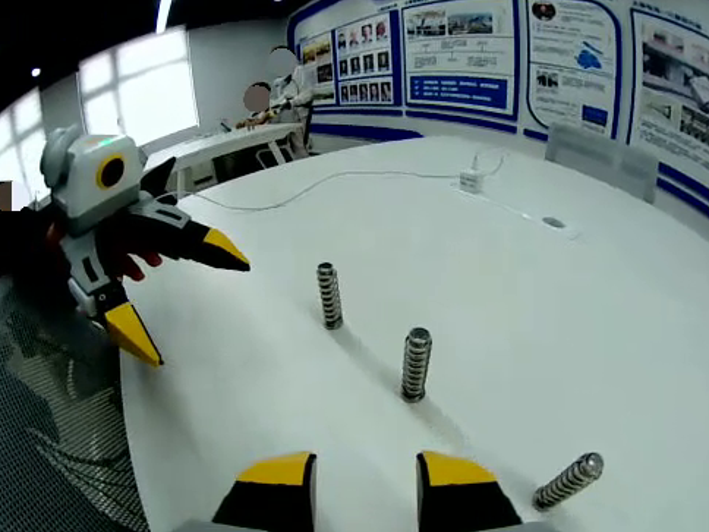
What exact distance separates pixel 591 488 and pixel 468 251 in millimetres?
288

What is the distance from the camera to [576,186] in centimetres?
63.0

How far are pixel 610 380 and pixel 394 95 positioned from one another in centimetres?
323.0

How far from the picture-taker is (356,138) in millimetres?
3583

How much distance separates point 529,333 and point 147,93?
189.63 inches

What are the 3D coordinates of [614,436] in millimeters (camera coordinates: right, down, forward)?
(186, 113, 136)

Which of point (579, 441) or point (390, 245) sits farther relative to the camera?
point (390, 245)

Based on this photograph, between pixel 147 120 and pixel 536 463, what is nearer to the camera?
pixel 536 463

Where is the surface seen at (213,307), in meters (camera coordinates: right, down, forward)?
(-0.149, 0.039, 0.299)

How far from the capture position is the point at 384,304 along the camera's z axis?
282 mm

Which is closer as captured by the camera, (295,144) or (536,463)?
(536,463)

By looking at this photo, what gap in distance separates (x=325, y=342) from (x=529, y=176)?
2.266 feet

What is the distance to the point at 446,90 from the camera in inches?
90.87

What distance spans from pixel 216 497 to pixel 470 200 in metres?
0.532

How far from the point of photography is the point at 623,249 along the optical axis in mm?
358

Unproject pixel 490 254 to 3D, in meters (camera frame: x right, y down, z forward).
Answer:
(0.162, -0.018, 0.348)

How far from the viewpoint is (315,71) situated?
366.0cm

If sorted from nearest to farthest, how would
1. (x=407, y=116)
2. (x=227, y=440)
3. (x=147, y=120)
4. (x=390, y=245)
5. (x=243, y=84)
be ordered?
1. (x=227, y=440)
2. (x=390, y=245)
3. (x=407, y=116)
4. (x=147, y=120)
5. (x=243, y=84)

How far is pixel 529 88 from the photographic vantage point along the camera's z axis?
1.697 m

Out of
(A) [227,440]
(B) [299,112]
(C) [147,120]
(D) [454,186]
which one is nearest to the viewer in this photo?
(A) [227,440]

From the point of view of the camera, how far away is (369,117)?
3259 millimetres

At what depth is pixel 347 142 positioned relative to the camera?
12.252ft

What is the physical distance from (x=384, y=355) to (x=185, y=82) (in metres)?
4.741
